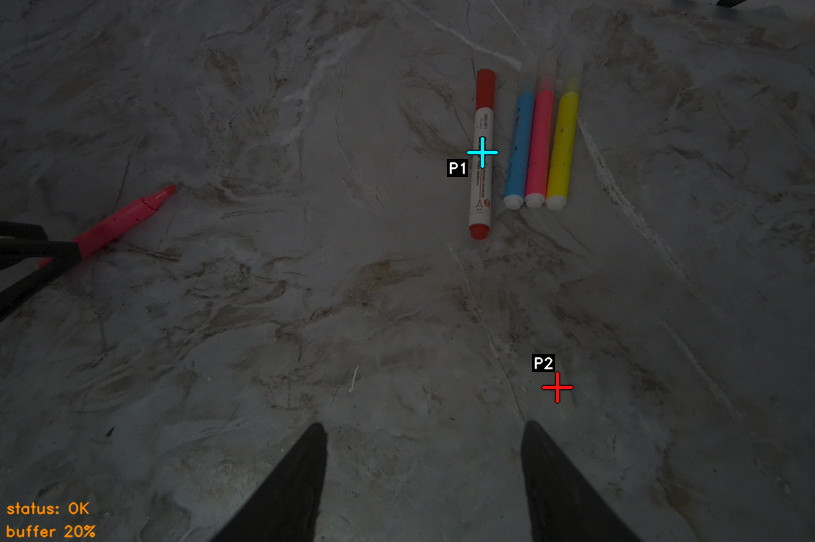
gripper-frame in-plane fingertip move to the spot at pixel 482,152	right 0.050 metres and up 0.046 metres
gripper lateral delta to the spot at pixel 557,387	right 0.091 metres
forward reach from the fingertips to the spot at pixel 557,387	0.089 metres
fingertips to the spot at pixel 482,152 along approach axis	0.203 metres
